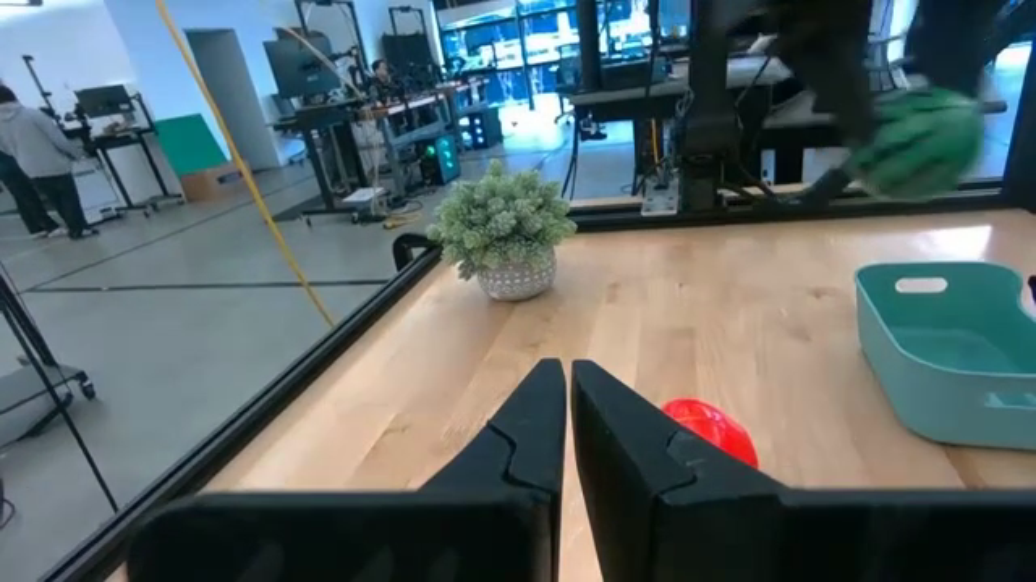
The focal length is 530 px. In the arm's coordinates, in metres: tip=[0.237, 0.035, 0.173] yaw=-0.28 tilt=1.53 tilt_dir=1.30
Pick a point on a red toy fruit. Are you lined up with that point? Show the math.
Red toy fruit: pixel (703, 419)
Where the gripper would land if it went straight down: below the image
Gap right in the image ≈ 0.076 m
Gap up in the image ≈ 0.160 m
Image right, in the arm's axes = (cos(yaw), sin(yaw)) = (cos(-0.28), sin(-0.28)) = (0.961, -0.276)
Image up, in the arm's axes = (-sin(yaw), cos(yaw)) = (0.276, 0.961)
Move = gap right × image right + gap up × image up = 0.076 × (0.961, -0.276) + 0.160 × (0.276, 0.961) = (0.117, 0.133) m
Goal = tip + move = (0.237, 0.035) + (0.117, 0.133) = (0.354, 0.168) m
Distance to move = √(0.117² + 0.133²) = 0.177 m
Lined up (within 0.02 m)? 0.177 ≥ 0.02, so no
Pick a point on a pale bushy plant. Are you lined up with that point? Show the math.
Pale bushy plant: pixel (502, 225)
Where the gripper would land if it went straight down: below the image
Gap right in the image ≈ -0.042 m
Gap up in the image ≈ 0.414 m
Image right, in the arm's axes = (cos(yaw), sin(yaw)) = (cos(-0.28), sin(-0.28)) = (0.961, -0.276)
Image up, in the arm's axes = (-sin(yaw), cos(yaw)) = (0.276, 0.961)
Move = gap right × image right + gap up × image up = -0.042 × (0.961, -0.276) + 0.414 × (0.276, 0.961) = (0.074, 0.409) m
Goal = tip + move = (0.237, 0.035) + (0.074, 0.409) = (0.311, 0.444) m
Distance to move = √(0.074² + 0.409²) = 0.416 m
Lined up (within 0.02 m)? 0.416 ≥ 0.02, so no
